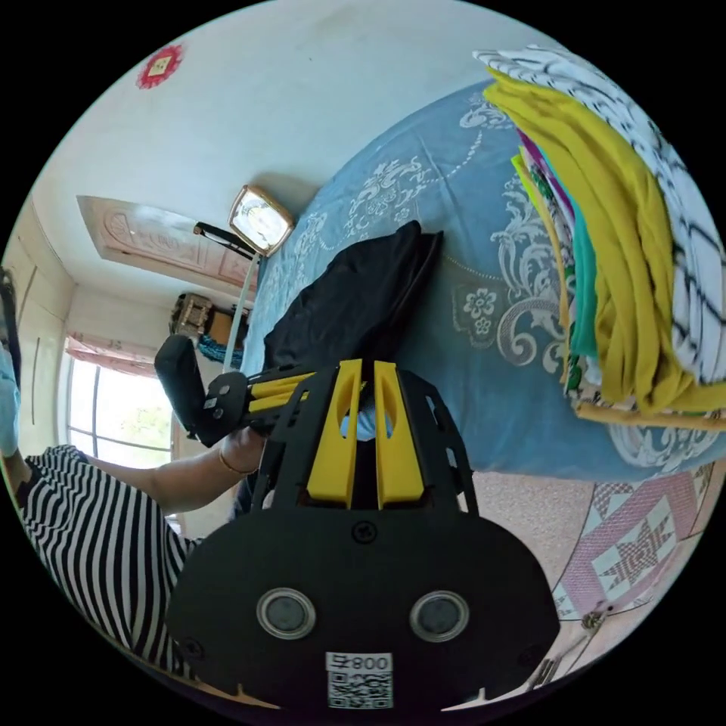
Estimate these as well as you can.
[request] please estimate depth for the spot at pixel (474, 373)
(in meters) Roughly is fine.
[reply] Depth: 0.24 meters.
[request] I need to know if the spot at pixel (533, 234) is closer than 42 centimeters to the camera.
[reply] Yes
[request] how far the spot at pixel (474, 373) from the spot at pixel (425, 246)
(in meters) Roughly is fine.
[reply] It's about 0.23 meters.
